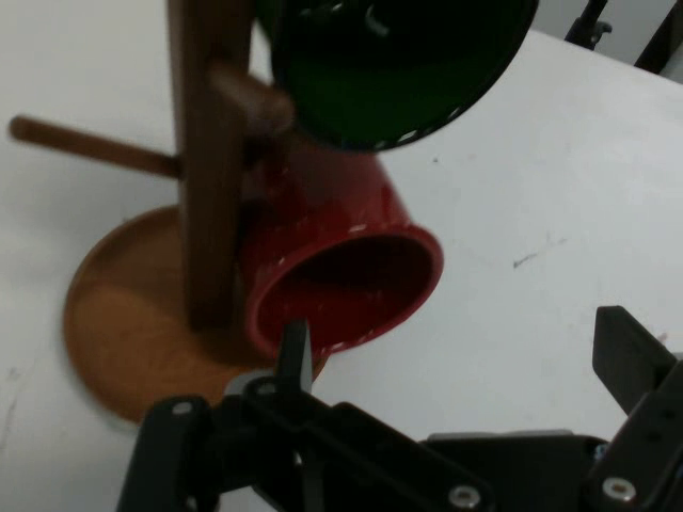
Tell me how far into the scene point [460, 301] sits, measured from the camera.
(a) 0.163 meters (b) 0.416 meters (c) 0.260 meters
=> b
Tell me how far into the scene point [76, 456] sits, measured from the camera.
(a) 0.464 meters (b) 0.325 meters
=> b
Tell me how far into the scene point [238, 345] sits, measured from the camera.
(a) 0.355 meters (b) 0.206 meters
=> a
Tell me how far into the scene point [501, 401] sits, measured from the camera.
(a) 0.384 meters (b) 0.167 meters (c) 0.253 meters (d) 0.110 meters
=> a
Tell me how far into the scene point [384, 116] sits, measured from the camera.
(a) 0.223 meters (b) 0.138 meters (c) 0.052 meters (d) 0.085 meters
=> a
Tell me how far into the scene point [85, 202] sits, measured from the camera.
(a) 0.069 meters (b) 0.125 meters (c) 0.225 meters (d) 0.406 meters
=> d
